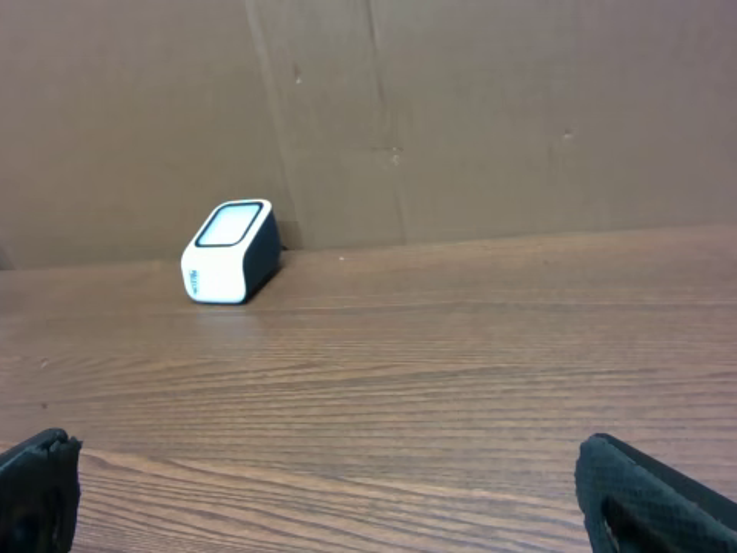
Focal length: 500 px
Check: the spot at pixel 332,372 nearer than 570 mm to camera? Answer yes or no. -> yes
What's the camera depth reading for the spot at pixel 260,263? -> 594 mm from the camera.
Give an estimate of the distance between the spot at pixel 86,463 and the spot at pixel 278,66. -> roughly 466 mm
